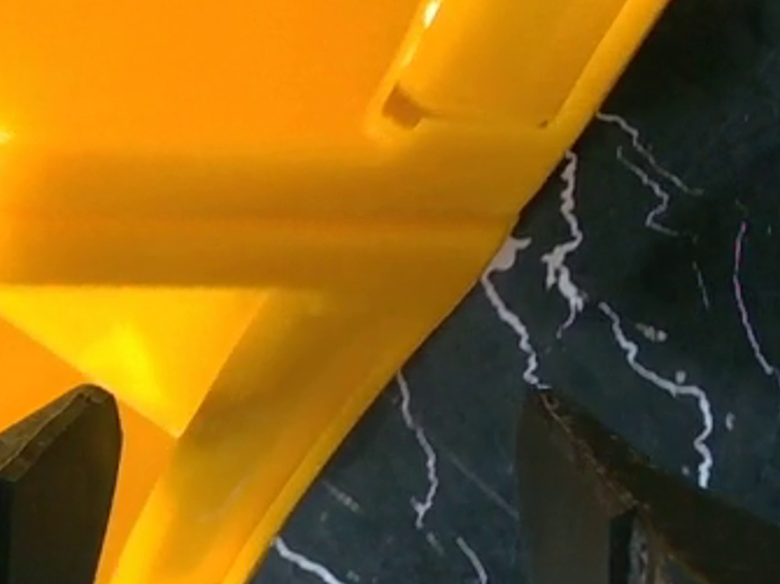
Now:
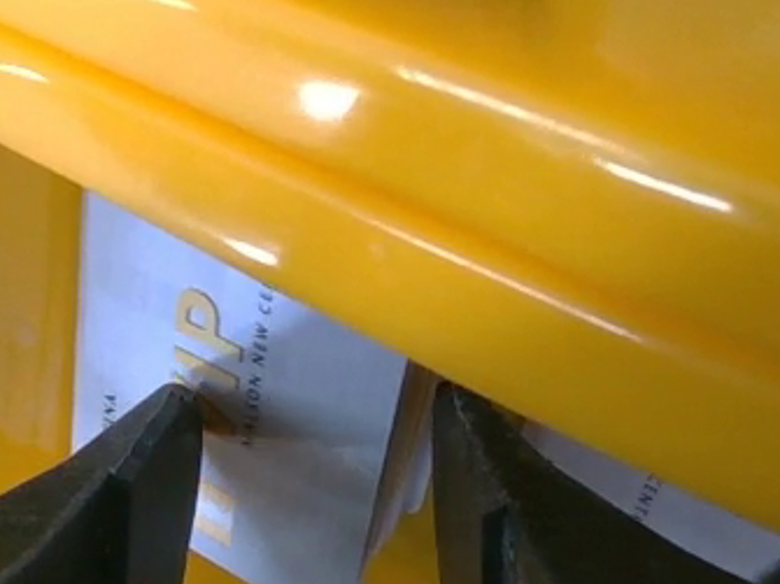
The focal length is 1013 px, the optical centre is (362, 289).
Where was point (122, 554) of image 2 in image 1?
on the gripper
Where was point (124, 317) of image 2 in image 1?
out of view
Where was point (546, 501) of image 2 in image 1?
on the gripper
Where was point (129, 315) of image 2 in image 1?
out of view
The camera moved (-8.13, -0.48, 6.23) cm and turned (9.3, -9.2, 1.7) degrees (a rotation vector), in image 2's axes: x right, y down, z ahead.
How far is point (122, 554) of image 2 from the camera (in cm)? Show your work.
In image 1: it moves with the camera, so can't triangulate
Estimated depth ≈ 9.8 cm
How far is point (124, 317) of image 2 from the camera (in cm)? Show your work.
In image 1: out of view, so can't triangulate
Estimated depth ≈ 15.1 cm
